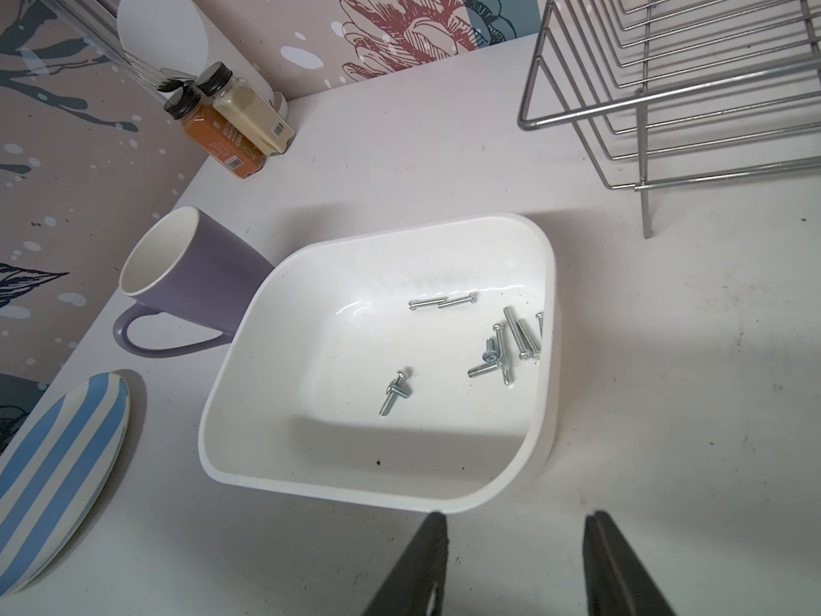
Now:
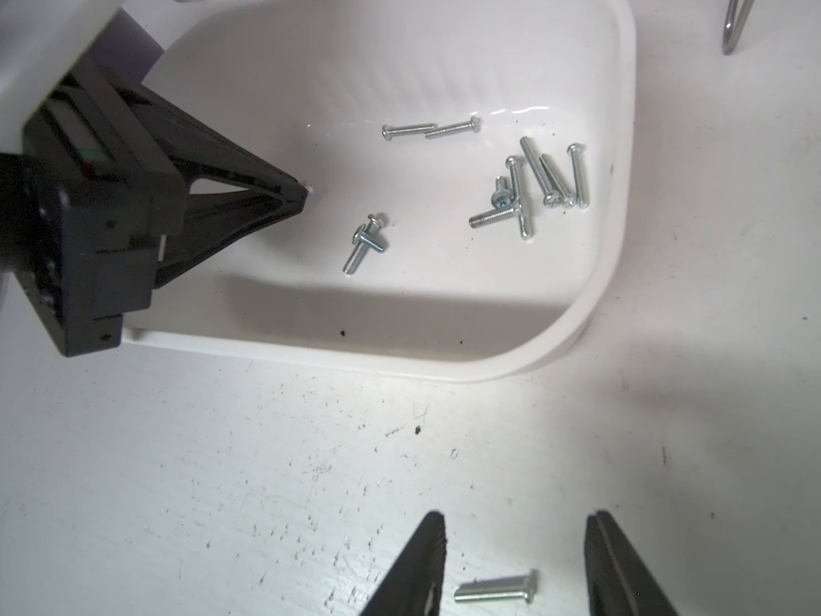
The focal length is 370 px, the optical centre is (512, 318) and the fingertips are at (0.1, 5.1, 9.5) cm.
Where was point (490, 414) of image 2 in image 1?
[484, 527]
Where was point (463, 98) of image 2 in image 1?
[465, 280]
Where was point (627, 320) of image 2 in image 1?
[582, 447]
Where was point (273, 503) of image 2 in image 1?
[324, 605]
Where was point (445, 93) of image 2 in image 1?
[452, 277]
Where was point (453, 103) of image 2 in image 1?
[459, 283]
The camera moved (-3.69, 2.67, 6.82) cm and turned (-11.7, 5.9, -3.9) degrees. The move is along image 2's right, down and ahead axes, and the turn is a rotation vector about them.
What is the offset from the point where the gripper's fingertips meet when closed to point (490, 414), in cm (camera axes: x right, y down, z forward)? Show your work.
Match in image 1: (484, 527)
Lens distortion: small
With the camera's turn undone = (484, 527) rotated by (11.7, -5.9, 3.9) degrees = (438, 435)
Disparity in x = 438 - 490 = -52 px
Pixels from centre = 438 - 512 = -74 px
Depth = (focal length × move right - pixels from centre × move ahead) / disparity = (370 × (-3.69) - (-74) × 6.82) / (-52) = (-1365.3 - (-504.68)) / (-52) = -860.62 / (-52) = 16.6 cm
Right of the camera ≈ -1.0 cm
Down from the camera ≈ 4.0 cm
Offset = (right, down, depth) - fingertips = (-1.0, 4.0, 16.6) - (0.1, 5.1, 9.5) = (-1.1, -1.1, 7.1) cm
Would the fingertips close on that exact spot? no
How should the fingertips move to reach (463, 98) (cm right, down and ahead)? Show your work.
Match in image 1: (465, 280)
Lens distortion: small, but non-square pixels can throw off triangulation
Depth by eye ≈ 21.5 cm
Right of the camera ≈ -2.9 cm
Down from the camera ≈ -11.9 cm
Offset = (right, down, depth) - fingertips = (-2.9, -11.9, 21.5) - (0.1, 5.1, 9.5) = (-3.0, -17.0, 12.0) cm
Would the fingertips close on that exact spot? no
